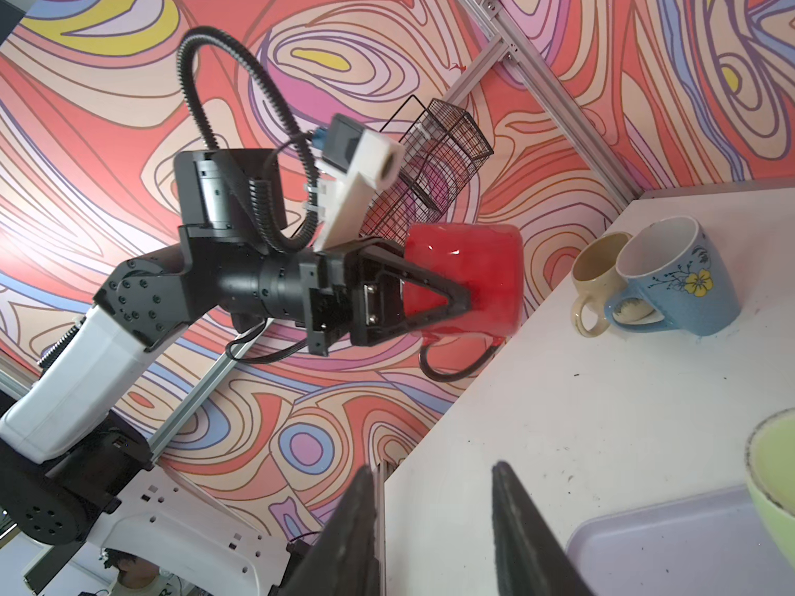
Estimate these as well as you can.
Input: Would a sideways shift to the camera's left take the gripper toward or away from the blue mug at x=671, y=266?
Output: away from
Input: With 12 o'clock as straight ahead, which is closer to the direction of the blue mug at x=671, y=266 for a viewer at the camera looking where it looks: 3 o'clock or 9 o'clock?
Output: 3 o'clock
